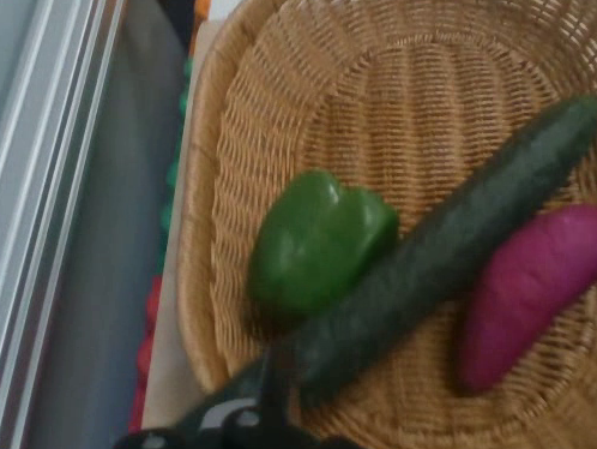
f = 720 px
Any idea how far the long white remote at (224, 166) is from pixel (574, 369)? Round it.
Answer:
Not in this picture
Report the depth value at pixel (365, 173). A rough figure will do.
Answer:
452 millimeters
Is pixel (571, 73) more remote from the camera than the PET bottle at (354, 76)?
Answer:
Not in view
